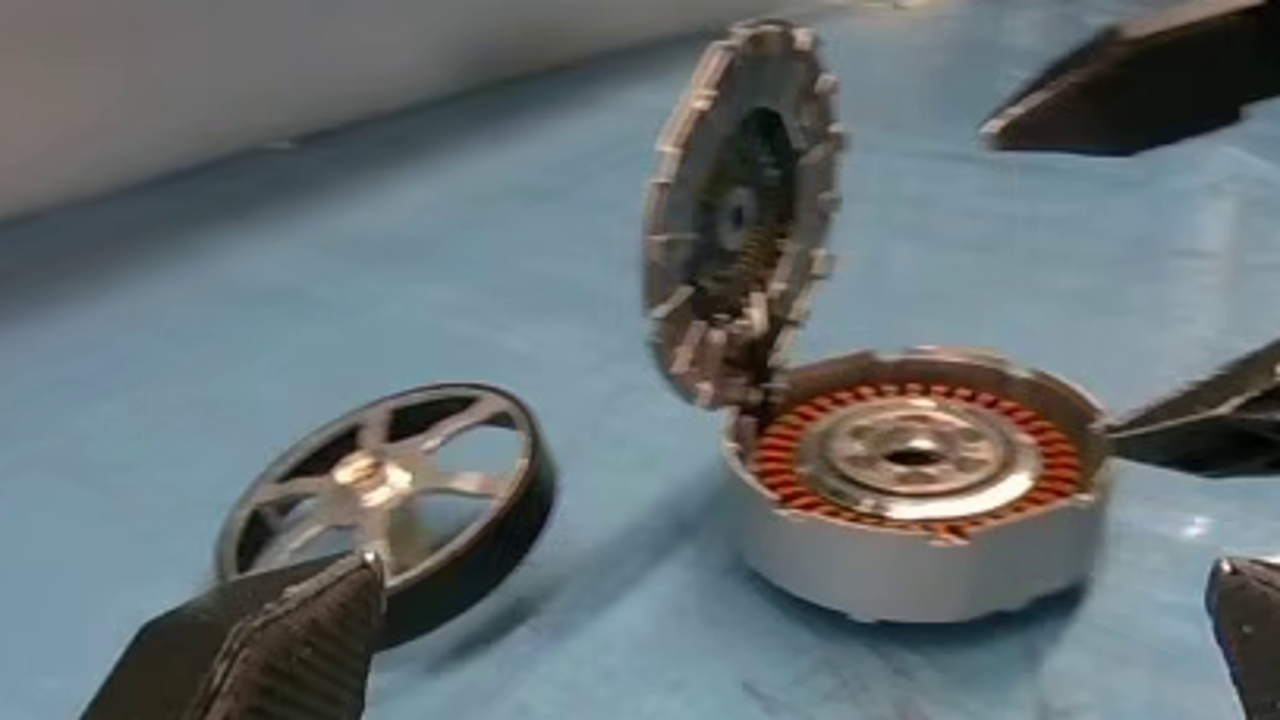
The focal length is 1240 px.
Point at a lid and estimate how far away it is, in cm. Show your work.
Location: (737, 209)
Edges: (706, 407), (774, 20)
Size in the image = √((774 - 706)² + (407 - 20)²) = 393 px
True size ≈ 9.0 cm
Distance = focal length · true size / size in the image = 1240 · 9.0 / 393 = 28.4 cm
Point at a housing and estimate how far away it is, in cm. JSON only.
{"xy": [907, 495], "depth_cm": 29.1}
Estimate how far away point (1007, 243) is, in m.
0.489
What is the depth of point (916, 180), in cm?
56.0
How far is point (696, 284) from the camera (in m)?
0.290
